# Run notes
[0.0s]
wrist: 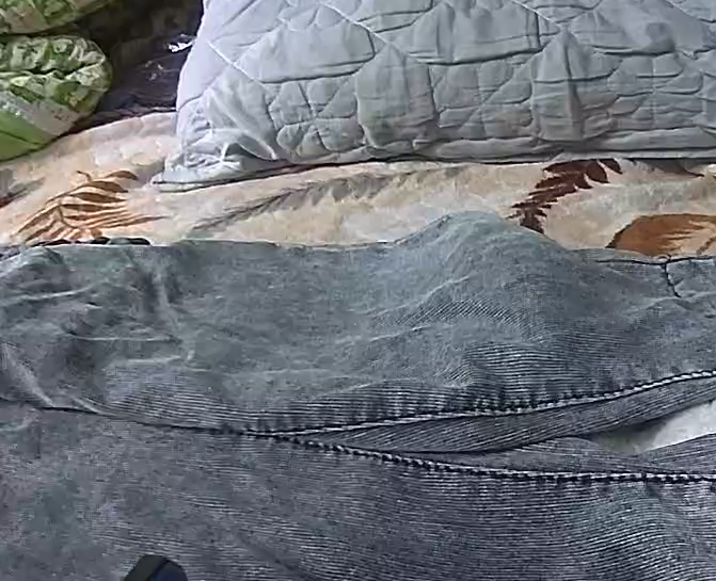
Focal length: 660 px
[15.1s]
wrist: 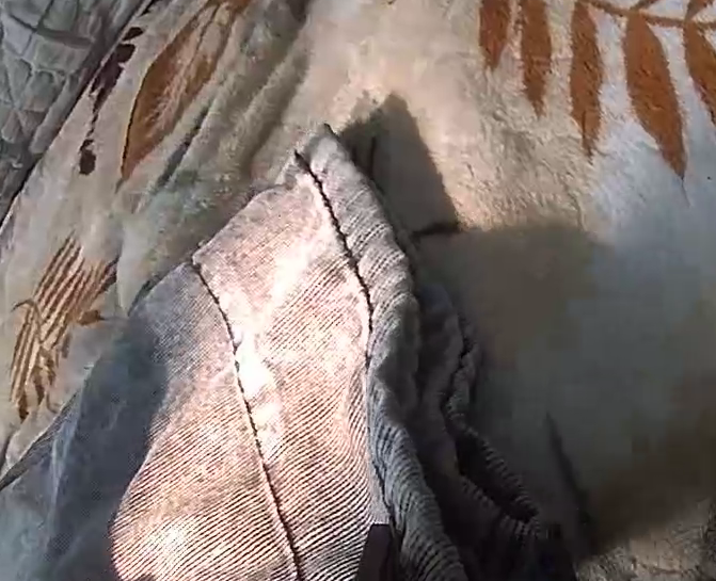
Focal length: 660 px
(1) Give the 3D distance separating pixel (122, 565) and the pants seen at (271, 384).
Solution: 82 millimetres
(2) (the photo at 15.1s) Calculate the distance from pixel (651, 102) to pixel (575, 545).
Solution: 110 millimetres
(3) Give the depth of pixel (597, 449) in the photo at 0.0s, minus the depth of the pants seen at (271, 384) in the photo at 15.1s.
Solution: 45 millimetres
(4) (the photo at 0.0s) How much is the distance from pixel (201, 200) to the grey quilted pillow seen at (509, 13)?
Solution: 283 millimetres
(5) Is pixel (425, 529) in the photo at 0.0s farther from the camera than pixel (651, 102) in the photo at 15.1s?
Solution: yes
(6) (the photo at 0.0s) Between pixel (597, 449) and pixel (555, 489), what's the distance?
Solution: 24 millimetres
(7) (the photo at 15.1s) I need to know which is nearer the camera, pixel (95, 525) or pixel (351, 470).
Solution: pixel (351, 470)
